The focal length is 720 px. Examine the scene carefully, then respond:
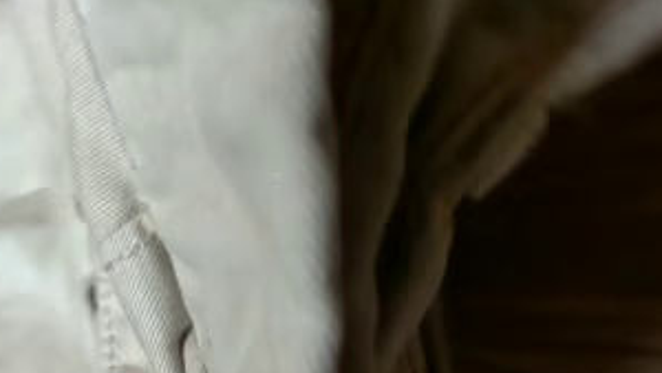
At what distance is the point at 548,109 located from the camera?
0.606ft

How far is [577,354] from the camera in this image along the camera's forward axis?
0.193 m

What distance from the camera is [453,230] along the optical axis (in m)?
0.207

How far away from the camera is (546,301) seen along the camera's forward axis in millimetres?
196

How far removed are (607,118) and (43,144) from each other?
23.3 centimetres

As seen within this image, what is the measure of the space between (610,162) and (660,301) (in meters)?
0.035

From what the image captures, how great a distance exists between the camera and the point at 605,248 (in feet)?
0.606

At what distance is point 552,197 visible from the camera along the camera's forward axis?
190 mm

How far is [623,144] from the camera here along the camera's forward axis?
178mm

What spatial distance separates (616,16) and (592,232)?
53mm

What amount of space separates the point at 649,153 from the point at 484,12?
5.1 cm

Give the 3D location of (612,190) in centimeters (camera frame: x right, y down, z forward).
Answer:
(6.8, 0.1, 18.2)

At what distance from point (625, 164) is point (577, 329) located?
45 millimetres

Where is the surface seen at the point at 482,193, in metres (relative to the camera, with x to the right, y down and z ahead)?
(0.040, 0.002, 0.198)

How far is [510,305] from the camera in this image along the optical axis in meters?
0.202

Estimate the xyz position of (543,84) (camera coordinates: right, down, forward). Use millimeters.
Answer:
(51, -24, 178)

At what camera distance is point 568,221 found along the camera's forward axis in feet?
0.620
